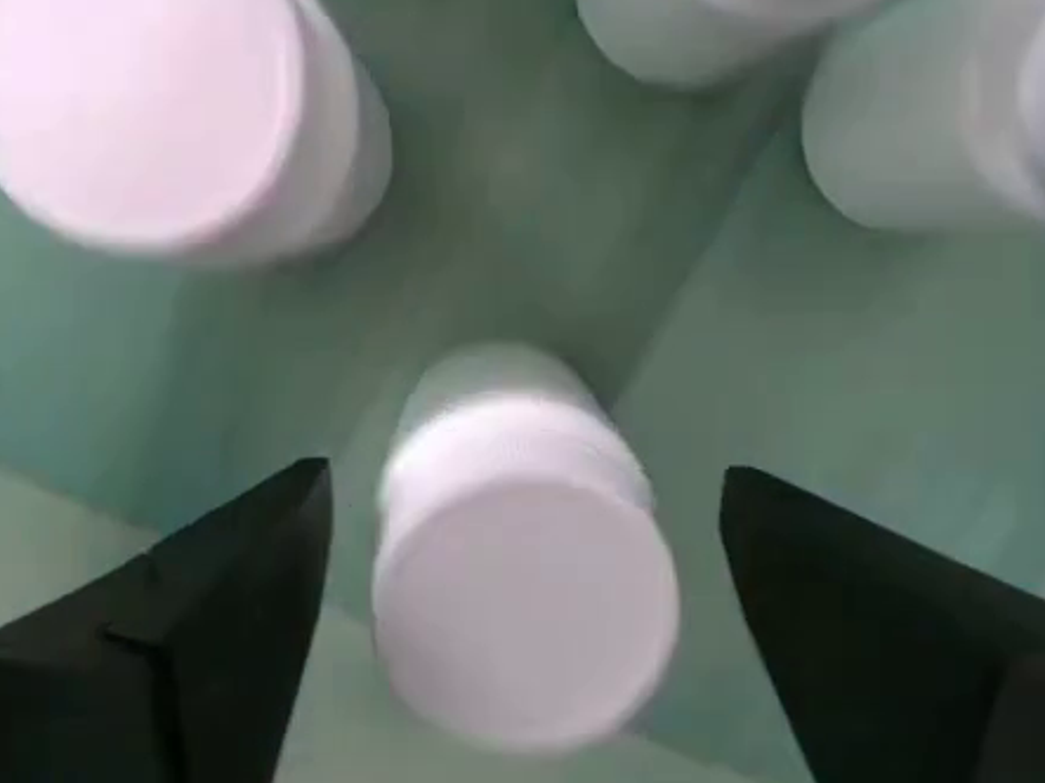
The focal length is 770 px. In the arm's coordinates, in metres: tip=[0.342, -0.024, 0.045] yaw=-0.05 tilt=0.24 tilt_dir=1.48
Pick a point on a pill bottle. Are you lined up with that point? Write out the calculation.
Pill bottle: at (517, 560)
Where the gripper would land: (540, 505)
Error right in the image ≈ -0.005 m
Error up in the image ≈ 0.000 m
Image right, in the arm's axes = (cos(yaw), sin(yaw)) = (cos(-0.05), sin(-0.05)) = (0.999, -0.050)
Image up, in the arm's axes = (-sin(yaw), cos(yaw)) = (0.050, 0.999)
Move = error right × image right + error up × image up = -0.005 × (0.999, -0.050) + 0.000 × (0.050, 0.999) = (-0.005, 0.000) m
New position = tip + move = (0.342, -0.024) + (-0.005, 0.000) = (0.337, -0.024) m
Distance to move = √((-0.005)² + 0.000²) = 0.005 m
Lined up (within 0.02 m)? 0.005 < 0.02, so yes
